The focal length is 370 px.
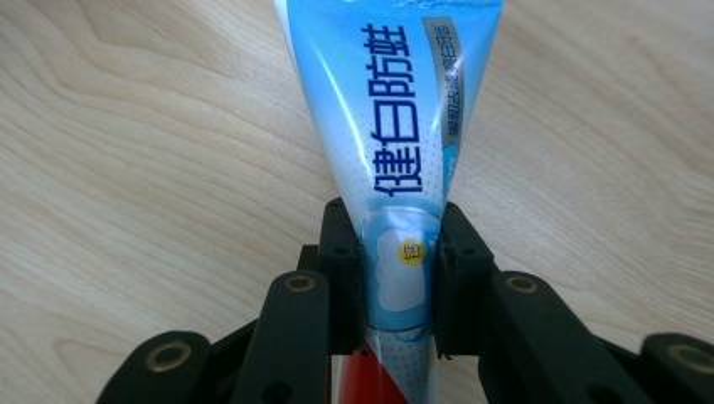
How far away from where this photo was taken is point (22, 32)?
6.10 inches

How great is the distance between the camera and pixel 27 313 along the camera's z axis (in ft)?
0.49

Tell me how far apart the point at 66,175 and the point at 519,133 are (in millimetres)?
186

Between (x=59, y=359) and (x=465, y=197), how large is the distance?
0.581 feet

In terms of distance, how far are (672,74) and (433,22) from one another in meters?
0.12

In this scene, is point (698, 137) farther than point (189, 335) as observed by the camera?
Yes

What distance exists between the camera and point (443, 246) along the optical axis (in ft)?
0.27

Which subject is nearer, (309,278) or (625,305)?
(309,278)

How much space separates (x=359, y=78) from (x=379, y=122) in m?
0.01

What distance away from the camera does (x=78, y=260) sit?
150 mm

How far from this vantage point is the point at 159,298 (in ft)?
0.48

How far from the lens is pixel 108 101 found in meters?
0.15

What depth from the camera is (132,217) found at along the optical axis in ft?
0.49

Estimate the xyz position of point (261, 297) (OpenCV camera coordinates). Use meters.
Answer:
(-0.038, 0.038, 0.146)

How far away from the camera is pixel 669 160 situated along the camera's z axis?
0.14 metres

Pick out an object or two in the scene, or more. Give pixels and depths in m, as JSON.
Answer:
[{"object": "red stretch", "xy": [371, 379], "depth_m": 0.086}, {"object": "toothpaste tube", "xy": [391, 127], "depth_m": 0.081}]

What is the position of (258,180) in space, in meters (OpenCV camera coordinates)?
(-0.039, -0.008, 0.148)

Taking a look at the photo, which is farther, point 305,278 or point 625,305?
point 625,305
